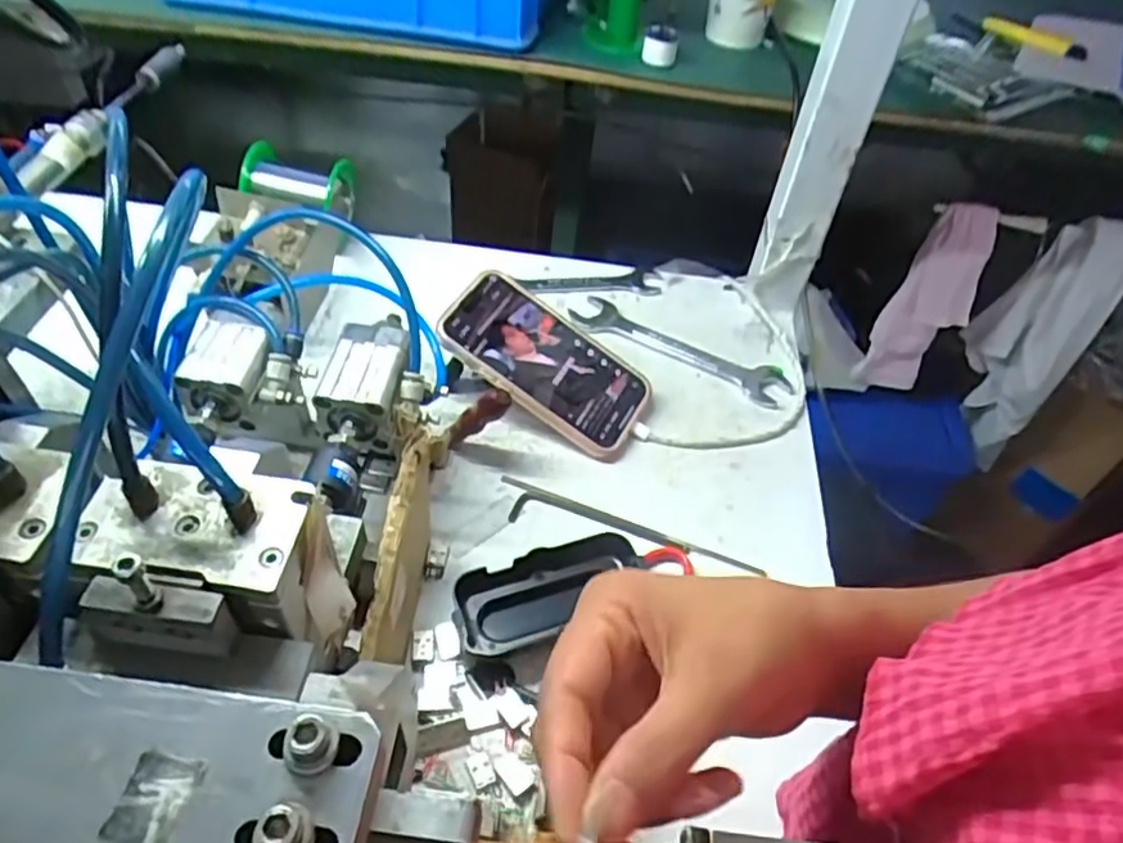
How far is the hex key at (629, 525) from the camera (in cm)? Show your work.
Edges: (501, 479), (766, 575)
Real span parallel to the image plane ≈ 18.0 cm
Span in pixels = sqrt((766 - 501)^2 + (575 - 479)^2) = 282 px
Focal length ≈ 740 px
Depth = focal length * real span / span in pixels = 740 * 18.0 / 282 = 47.2 cm
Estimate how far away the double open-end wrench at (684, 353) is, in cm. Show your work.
Edges: (589, 302), (794, 393)
Real span parallel to the image plane ≈ 17.9 cm
Span in pixels = sqrt((794 - 589)^2 + (393 - 302)^2) = 224 px
Depth = focal length * real span / span in pixels = 740 * 17.9 / 224 = 59.1 cm
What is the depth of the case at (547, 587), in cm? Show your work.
Edges: (453, 621), (641, 558)
Real span parallel to the image plane ≈ 11.4 cm
Span in pixels = sqrt((641 - 453)^2 + (621 - 558)^2) = 198 px
Depth = focal length * real span / span in pixels = 740 * 11.4 / 198 = 42.6 cm
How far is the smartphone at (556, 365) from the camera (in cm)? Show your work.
Edges: (455, 300), (632, 431)
Real span parallel to the image plane ≈ 15.5 cm
Span in pixels = sqrt((632 - 455)^2 + (431 - 300)^2) = 220 px
Depth = focal length * real span / span in pixels = 740 * 15.5 / 220 = 52.1 cm
